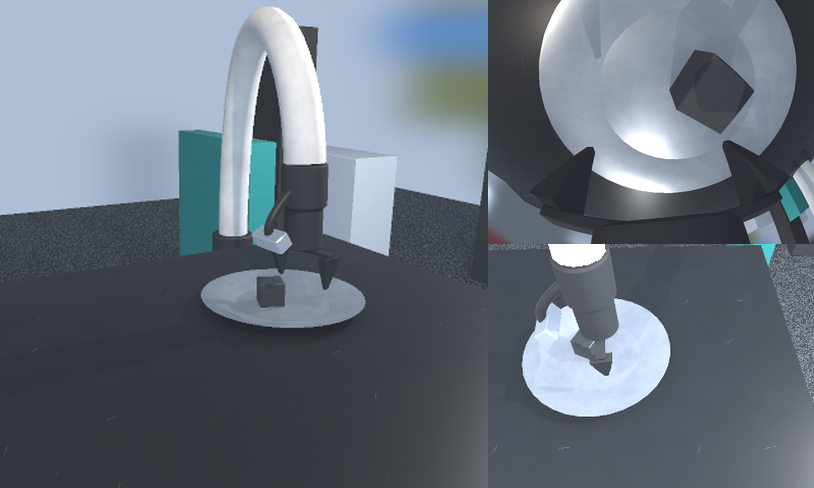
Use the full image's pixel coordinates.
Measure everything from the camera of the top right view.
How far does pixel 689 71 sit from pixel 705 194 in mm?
225

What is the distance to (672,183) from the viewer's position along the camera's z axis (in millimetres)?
162

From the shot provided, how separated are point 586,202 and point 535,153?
156mm

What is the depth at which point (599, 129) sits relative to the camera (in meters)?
0.13

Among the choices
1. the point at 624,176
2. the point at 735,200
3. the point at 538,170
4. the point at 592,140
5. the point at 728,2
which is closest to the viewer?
the point at 728,2

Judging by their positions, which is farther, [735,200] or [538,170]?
[735,200]

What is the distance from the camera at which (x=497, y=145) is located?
0.16 m

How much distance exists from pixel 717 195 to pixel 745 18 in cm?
27.7

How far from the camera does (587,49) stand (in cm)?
8.6

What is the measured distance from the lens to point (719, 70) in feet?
0.21

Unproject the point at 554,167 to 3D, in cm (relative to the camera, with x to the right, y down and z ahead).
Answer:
(-15.8, 7.4, 17.6)

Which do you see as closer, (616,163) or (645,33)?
(645,33)

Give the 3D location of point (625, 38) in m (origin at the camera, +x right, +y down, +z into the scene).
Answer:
(-0.019, -0.062, 0.086)

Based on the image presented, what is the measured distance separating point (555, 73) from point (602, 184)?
6.78 inches

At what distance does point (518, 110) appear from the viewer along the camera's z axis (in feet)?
0.40

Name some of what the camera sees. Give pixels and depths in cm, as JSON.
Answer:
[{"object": "cube", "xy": [710, 91], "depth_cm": 6.9}, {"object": "plate", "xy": [635, 71], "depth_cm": 10.1}]

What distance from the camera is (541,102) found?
4.60 inches

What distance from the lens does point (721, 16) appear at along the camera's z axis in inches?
2.87
